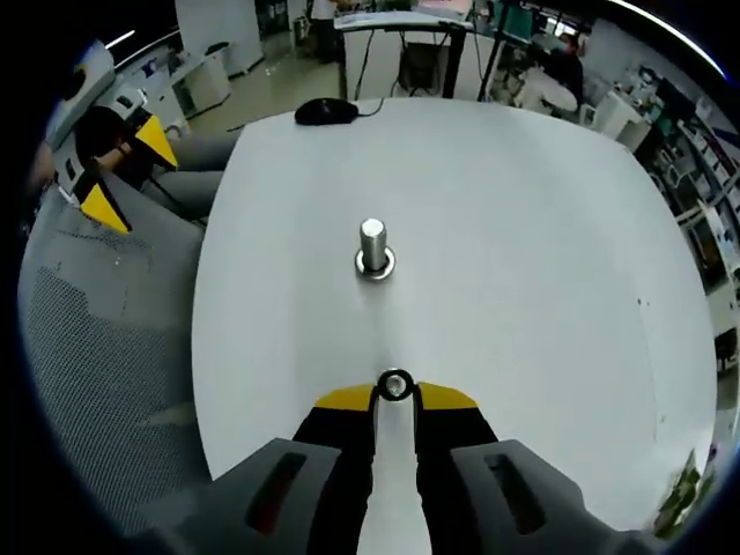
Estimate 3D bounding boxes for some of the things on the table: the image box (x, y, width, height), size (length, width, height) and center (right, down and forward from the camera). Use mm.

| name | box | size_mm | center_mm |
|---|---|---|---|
| silver metal bolt | [355, 219, 40, 62] | [34, 25, 66] | [5, -18, 196] |

